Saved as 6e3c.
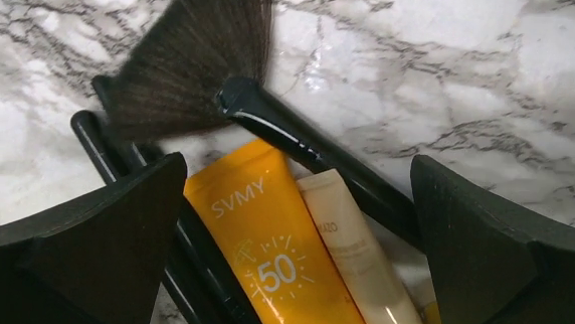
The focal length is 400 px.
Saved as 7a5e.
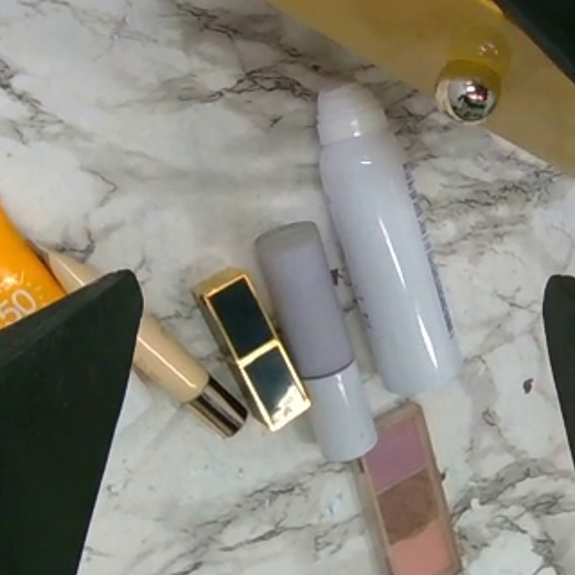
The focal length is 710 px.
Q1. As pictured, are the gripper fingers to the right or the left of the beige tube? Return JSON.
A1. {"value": "right"}

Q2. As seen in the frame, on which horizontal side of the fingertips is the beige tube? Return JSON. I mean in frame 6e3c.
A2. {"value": "right"}

